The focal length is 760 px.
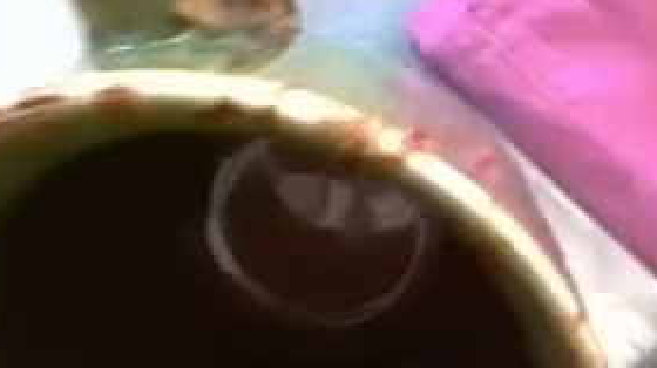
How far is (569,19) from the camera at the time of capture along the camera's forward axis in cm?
17.5

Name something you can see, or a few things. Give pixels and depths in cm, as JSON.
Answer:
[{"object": "glossy brown mug", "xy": [167, 334], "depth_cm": 18.6}]

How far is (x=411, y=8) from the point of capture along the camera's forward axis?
194 mm

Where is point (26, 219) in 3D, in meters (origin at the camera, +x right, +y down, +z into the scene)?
(-0.046, 0.006, 0.132)

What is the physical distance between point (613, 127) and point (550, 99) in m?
0.017

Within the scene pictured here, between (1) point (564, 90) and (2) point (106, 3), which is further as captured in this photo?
(1) point (564, 90)

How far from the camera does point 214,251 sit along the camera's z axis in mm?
206

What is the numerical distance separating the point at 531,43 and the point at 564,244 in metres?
0.058

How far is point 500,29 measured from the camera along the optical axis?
0.585 ft

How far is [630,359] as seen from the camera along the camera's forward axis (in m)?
0.210

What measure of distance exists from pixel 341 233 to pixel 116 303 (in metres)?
0.057

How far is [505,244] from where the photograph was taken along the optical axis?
0.083 meters

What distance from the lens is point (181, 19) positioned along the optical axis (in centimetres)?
10.3

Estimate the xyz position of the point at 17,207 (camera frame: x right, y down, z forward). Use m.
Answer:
(-0.044, 0.004, 0.124)

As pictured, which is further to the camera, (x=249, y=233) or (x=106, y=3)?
(x=249, y=233)

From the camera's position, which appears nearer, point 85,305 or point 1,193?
point 1,193

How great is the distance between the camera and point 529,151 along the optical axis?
0.185 metres

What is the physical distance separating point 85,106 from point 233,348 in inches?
4.86
